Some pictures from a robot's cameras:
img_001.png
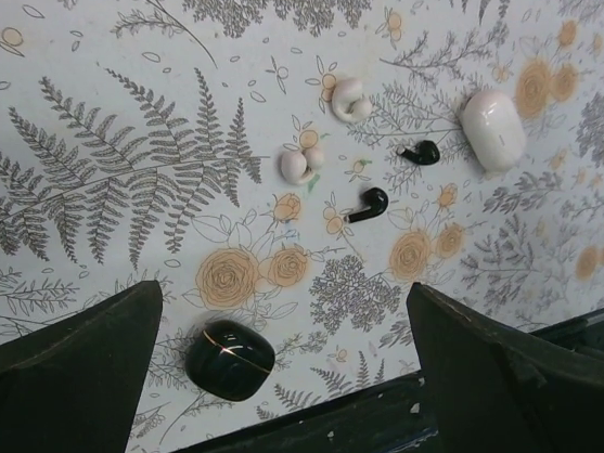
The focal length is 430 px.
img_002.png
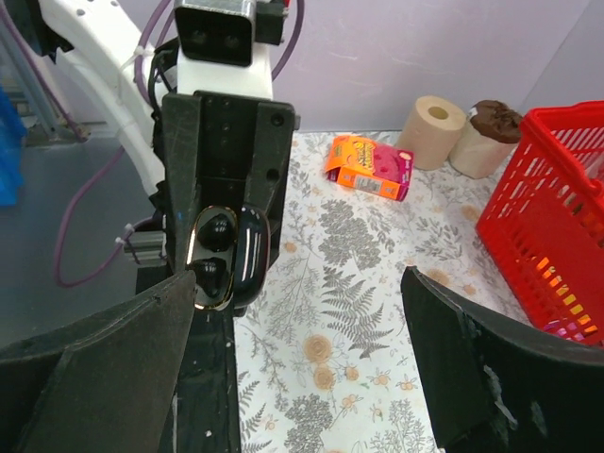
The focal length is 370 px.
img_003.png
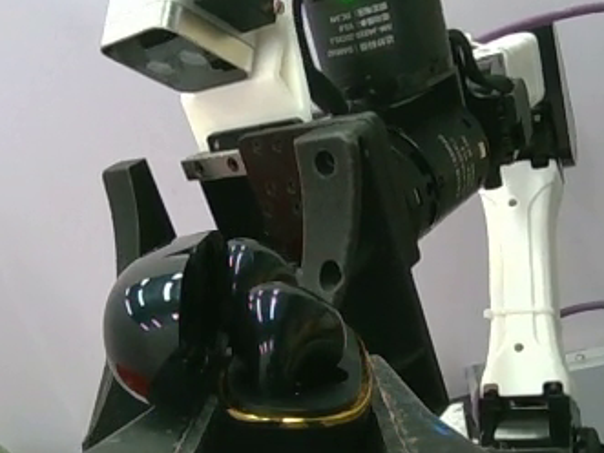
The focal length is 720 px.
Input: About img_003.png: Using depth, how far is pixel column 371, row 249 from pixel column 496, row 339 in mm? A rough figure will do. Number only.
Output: 354
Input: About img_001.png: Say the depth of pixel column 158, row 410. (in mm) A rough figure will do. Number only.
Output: 255
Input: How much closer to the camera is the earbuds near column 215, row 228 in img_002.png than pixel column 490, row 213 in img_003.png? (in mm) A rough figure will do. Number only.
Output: 378
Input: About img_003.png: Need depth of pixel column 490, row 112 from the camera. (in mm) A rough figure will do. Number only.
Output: 348
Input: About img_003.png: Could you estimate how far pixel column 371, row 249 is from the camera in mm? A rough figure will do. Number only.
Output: 219
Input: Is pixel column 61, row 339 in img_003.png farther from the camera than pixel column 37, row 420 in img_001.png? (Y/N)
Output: Y.
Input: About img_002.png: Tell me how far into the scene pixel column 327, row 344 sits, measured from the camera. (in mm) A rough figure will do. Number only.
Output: 529
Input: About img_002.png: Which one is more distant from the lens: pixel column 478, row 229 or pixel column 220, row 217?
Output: pixel column 478, row 229
